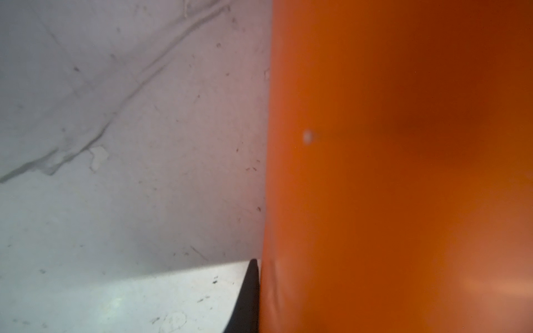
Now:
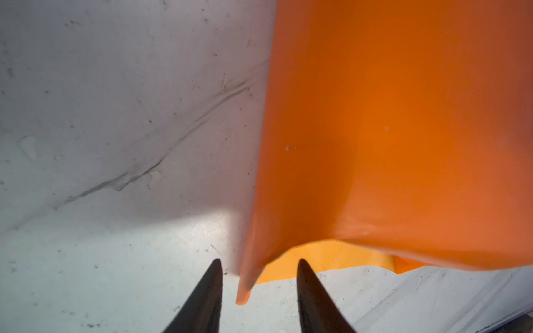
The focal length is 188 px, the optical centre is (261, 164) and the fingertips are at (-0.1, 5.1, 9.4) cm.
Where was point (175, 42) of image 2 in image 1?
out of view
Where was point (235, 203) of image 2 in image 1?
[221, 193]
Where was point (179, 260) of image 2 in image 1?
[150, 266]
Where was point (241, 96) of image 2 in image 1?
[218, 23]
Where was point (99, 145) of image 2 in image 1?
[8, 108]
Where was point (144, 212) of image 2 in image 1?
[92, 205]
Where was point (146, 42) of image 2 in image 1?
out of view
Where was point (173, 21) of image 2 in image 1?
out of view
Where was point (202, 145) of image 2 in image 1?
[163, 107]
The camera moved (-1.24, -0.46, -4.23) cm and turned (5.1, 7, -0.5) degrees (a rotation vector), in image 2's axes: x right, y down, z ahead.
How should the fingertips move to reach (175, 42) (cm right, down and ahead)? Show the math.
Match in image 1: out of view, so can't triangulate
Depth by eye ≈ 9.8 cm
Right of the camera ≈ -4.5 cm
Down from the camera ≈ -6.0 cm
From the fingertips = (right, down, depth) - fingertips = (-4.5, -6.0, 9.8) - (-0.1, 5.1, 9.4) = (-4.4, -11.1, 0.4) cm
If I closed now, would that point be between the fingertips? no
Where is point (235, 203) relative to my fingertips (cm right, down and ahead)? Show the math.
Match in image 1: (221, 193)
Lens distortion: small
Corrected for the turn = (221, 193) rotated by (-5.1, -7, 0.5) degrees = (195, 211)
Shift in x = 195 - 235 = -40 px
Pixels from centre = 195 - 261 = -66 px
Depth = (focal length · move right - pixels from centre · move ahead) / shift = (188 · (-1.24) - (-66) · (-4.23)) / (-40) = (-233.12 - 279.18) / (-40) = -512.3 / (-40) = 12.8 cm
Right of the camera ≈ -1.8 cm
Down from the camera ≈ 2.5 cm
From the fingertips = (right, down, depth) - fingertips = (-1.8, 2.5, 12.8) - (-0.1, 5.1, 9.4) = (-1.7, -2.6, 3.4) cm
If I closed now, would that point be between the fingertips? no
